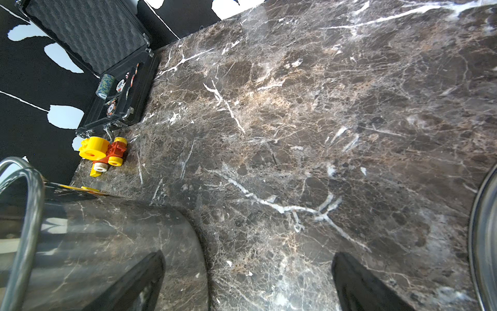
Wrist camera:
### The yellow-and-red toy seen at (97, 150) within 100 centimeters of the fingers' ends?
yes

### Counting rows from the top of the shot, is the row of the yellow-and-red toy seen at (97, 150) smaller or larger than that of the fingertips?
smaller

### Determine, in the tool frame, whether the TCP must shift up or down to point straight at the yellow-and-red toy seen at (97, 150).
down

